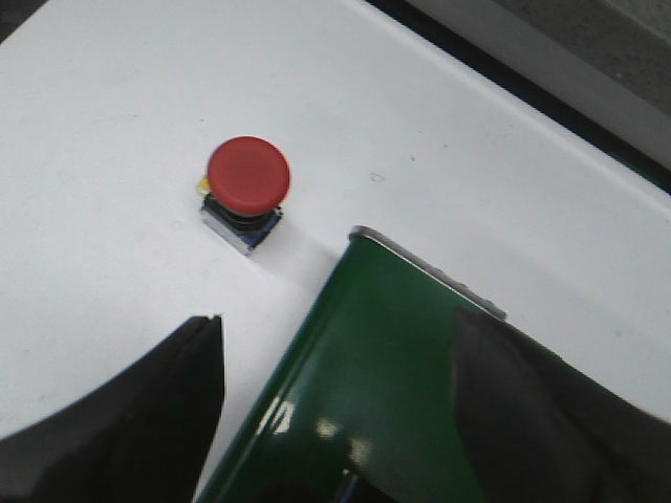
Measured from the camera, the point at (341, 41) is 14.2 inches away.
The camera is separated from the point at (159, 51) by 13.1 inches.
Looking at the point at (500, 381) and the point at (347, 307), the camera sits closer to the point at (500, 381).
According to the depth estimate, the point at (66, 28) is 12.7 inches from the camera.
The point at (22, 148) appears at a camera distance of 11.6 inches.
